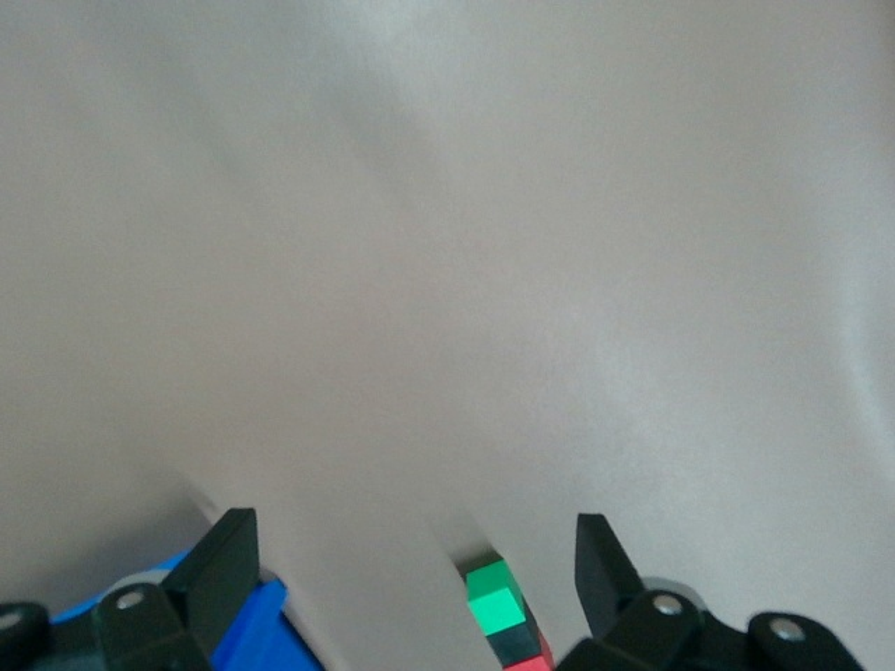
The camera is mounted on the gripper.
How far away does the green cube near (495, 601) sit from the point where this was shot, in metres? 0.411 m
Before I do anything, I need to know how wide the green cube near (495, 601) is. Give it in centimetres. 4.2 cm
